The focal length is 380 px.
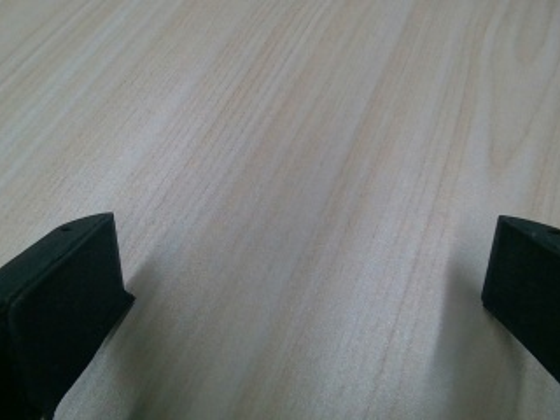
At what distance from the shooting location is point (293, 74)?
0.433 feet

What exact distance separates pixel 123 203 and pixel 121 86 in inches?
1.80

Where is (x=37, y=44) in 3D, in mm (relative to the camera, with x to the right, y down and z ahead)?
(-89, -61, 136)

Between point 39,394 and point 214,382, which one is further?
point 214,382

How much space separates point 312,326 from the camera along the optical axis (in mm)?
95

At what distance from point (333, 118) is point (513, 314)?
0.245 feet

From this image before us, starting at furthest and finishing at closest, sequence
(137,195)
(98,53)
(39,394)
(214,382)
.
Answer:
1. (98,53)
2. (137,195)
3. (214,382)
4. (39,394)

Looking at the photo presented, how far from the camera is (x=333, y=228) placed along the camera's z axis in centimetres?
10.7

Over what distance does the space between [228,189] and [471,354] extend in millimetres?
76

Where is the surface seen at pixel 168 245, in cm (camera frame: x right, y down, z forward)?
(-3.0, 1.0, 10.3)

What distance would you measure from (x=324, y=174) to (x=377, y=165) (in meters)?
0.02

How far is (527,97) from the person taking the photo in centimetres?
13.0

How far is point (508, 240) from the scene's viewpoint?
81 millimetres

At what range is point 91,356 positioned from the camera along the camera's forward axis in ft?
0.24

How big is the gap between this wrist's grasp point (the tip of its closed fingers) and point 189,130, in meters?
0.05

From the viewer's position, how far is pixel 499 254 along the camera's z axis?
83 mm

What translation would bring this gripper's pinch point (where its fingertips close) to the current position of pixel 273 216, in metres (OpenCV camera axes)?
(-0.008, -0.006, -0.006)

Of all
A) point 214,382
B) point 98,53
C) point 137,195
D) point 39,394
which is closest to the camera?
point 39,394

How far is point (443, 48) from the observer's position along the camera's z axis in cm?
14.0

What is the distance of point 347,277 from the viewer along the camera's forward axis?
0.329 feet

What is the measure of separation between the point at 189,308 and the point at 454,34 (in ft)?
0.44

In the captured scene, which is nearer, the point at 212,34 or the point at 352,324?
the point at 352,324

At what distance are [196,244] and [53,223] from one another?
0.137ft

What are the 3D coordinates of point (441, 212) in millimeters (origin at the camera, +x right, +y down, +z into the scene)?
(46, 1, 110)

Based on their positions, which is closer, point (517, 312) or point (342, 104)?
point (517, 312)

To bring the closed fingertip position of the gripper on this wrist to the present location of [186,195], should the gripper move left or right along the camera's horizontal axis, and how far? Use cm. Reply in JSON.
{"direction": "left", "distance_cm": 3.4}

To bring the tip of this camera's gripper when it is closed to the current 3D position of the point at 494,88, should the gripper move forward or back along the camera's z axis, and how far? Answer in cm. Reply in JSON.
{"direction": "forward", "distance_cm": 1.8}
